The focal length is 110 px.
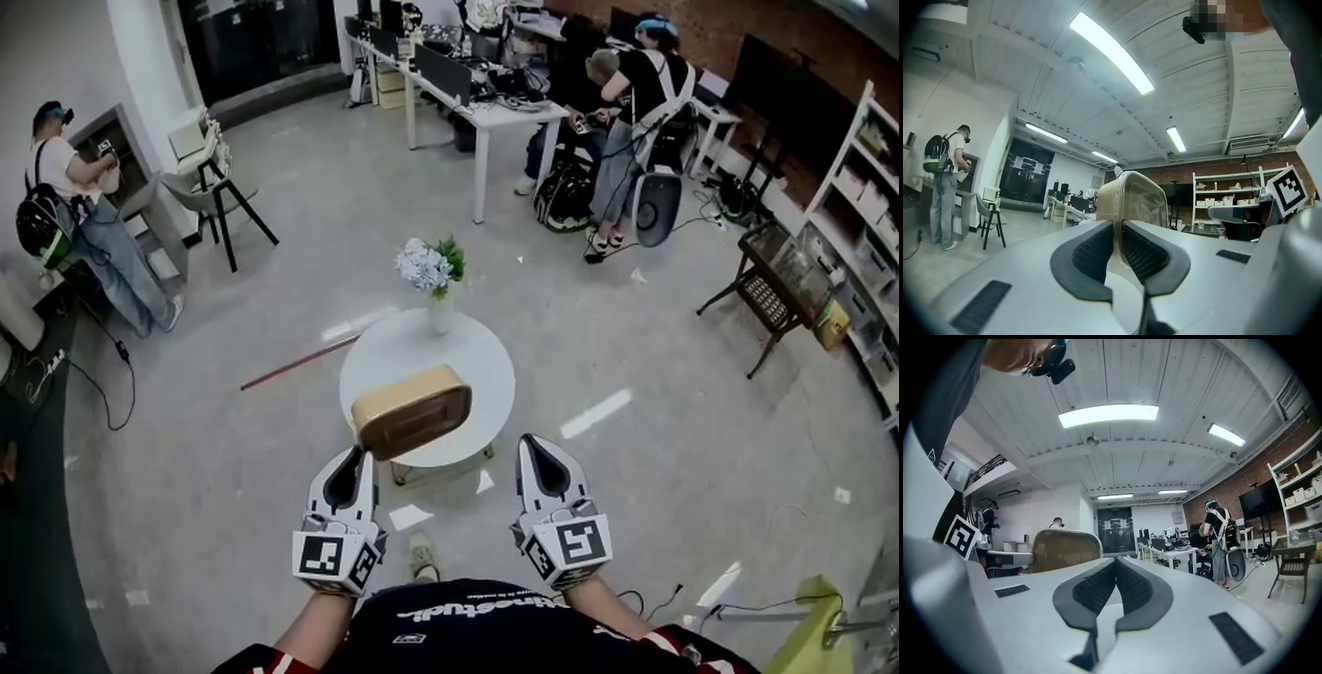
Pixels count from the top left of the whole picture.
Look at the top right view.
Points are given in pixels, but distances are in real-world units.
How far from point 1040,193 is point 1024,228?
2360mm

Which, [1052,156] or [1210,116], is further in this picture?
[1052,156]

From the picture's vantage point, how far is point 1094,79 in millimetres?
1581

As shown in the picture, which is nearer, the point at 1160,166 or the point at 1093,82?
the point at 1093,82

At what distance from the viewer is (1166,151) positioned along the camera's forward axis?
12.797 ft

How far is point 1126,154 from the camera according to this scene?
4724 millimetres

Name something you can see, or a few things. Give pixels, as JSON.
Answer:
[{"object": "container", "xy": [1131, 199]}]

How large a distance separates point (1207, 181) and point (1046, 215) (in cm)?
586.6

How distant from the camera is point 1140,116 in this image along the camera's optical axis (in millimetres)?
2371

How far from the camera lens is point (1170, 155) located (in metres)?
3.226

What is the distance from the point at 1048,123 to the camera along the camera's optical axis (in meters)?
2.956

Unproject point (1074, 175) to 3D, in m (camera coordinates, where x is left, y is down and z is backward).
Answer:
(1.771, 0.369, -4.991)

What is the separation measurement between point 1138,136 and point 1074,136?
214.8 centimetres

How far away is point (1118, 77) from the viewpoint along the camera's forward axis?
1523 millimetres

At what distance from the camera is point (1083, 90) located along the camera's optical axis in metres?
1.843

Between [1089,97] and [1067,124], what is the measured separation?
1330mm

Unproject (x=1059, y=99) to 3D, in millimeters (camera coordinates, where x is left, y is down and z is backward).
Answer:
(1197, -1517, -2079)
